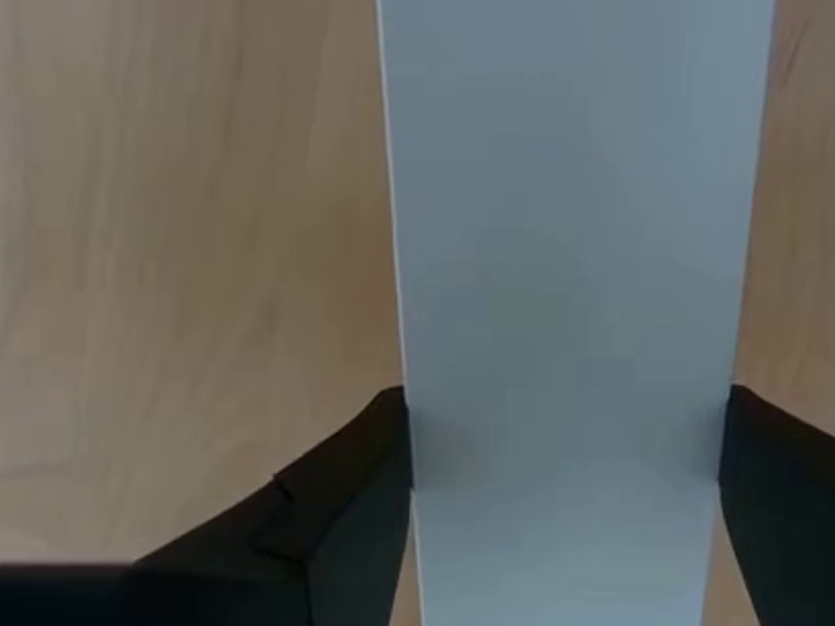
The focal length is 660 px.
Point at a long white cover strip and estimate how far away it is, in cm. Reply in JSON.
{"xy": [575, 41], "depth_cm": 8.1}
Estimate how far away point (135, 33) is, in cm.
13.2
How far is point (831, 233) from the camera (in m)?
0.143
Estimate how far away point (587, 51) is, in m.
0.081
